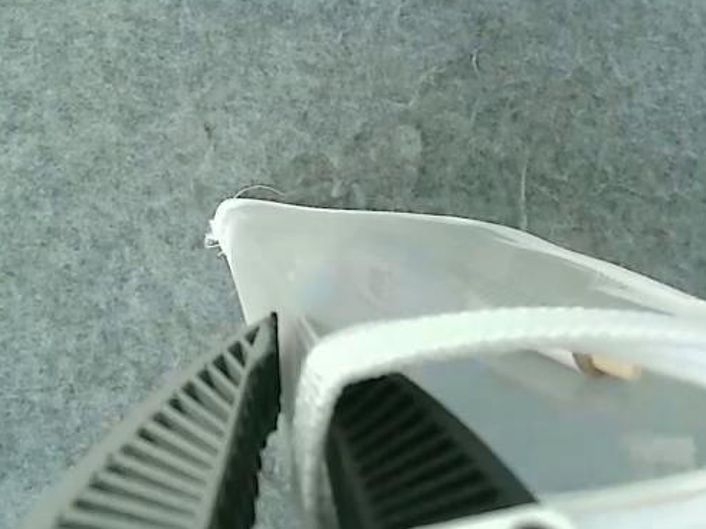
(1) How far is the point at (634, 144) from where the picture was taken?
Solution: The depth is 30.5 centimetres.
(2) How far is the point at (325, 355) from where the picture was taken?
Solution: 11.2 centimetres.
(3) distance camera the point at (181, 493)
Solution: It's about 8.9 centimetres away.
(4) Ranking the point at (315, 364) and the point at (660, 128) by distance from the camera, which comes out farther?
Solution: It would be the point at (660, 128).
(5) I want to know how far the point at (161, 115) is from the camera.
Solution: Looks like 28.6 centimetres.
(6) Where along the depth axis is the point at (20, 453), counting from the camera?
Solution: Approximately 27.5 centimetres.
